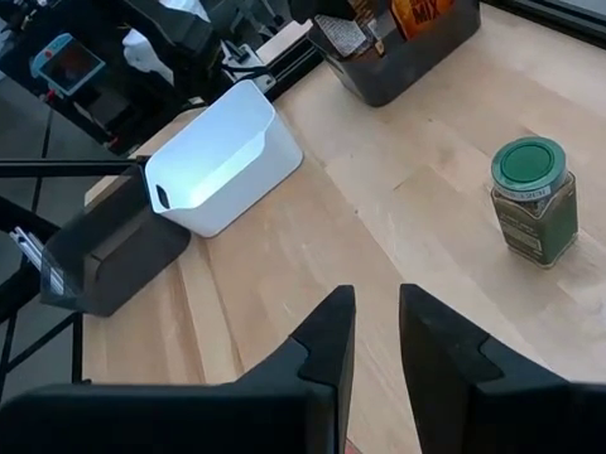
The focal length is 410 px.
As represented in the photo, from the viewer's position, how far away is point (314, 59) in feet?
2.124

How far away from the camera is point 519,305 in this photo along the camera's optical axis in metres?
0.310

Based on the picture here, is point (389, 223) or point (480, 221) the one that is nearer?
point (480, 221)

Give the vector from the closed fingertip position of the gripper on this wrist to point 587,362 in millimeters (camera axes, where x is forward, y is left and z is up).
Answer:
(159, -178, -75)

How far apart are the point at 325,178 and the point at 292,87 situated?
22.6 centimetres

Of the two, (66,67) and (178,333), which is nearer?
(178,333)

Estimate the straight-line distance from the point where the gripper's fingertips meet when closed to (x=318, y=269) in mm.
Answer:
332

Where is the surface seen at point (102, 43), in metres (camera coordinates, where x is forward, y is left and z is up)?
(2.304, 1.079, 0.995)

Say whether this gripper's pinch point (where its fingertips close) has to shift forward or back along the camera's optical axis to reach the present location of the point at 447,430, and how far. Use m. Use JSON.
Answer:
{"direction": "back", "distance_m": 0.039}

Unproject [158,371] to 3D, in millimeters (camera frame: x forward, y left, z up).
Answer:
(489, 167, -169)

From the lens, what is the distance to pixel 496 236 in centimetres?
34.9

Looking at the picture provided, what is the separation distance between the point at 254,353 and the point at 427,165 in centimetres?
26.9

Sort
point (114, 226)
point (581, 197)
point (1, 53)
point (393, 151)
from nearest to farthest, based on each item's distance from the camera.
point (581, 197) < point (393, 151) < point (114, 226) < point (1, 53)

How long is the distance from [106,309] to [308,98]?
0.415 metres

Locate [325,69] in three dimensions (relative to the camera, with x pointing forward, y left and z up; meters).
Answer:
(0.635, -0.035, 0.244)

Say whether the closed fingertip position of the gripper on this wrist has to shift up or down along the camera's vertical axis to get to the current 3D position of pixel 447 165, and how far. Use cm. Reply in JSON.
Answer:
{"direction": "up", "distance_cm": 8.3}

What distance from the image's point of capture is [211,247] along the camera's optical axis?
554 millimetres

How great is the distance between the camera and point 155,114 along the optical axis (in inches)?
103.92

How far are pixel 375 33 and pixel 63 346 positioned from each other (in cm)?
225.3

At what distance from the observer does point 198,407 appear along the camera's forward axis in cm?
3.6

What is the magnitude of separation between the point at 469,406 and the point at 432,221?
1.143 ft

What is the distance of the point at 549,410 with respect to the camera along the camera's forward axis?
40mm

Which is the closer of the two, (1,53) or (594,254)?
(594,254)

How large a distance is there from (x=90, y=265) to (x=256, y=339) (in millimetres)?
369

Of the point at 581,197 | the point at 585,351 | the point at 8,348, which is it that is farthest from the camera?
the point at 8,348

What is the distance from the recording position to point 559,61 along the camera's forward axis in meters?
0.406

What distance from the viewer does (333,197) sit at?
48.1 cm
